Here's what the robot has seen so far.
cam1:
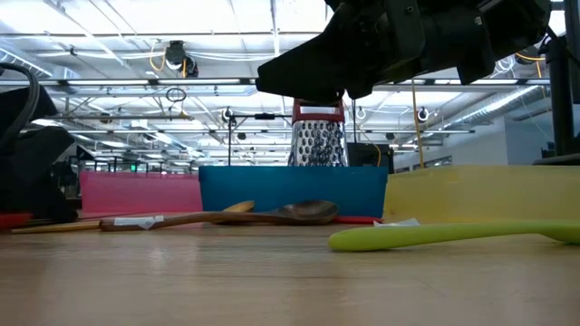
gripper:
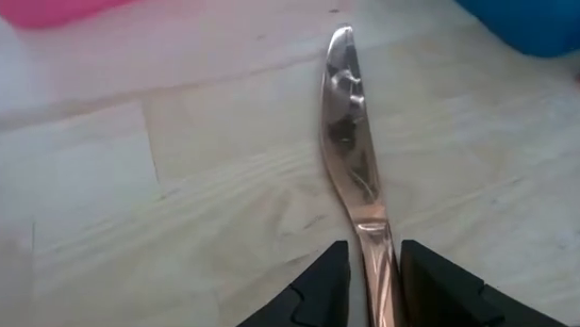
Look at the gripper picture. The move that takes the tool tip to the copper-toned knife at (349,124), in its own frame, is 0.01m left, 0.04m up and 0.02m forward.
